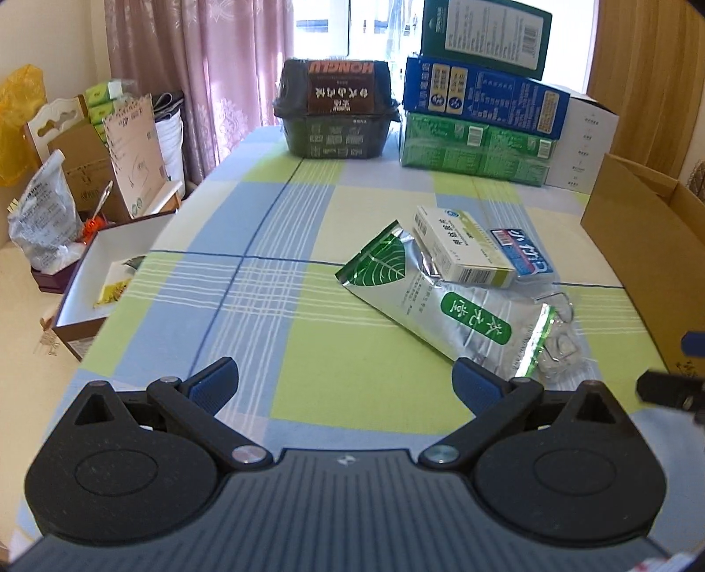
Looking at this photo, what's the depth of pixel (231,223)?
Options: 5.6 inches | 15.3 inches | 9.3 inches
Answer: 15.3 inches
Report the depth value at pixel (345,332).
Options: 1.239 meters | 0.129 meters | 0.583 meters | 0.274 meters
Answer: 0.274 meters
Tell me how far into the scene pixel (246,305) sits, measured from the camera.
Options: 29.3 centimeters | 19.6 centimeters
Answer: 29.3 centimeters
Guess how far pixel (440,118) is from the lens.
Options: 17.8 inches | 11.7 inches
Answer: 17.8 inches
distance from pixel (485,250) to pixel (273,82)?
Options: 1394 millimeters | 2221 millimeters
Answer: 1394 millimeters
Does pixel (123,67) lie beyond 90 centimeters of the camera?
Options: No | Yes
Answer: Yes
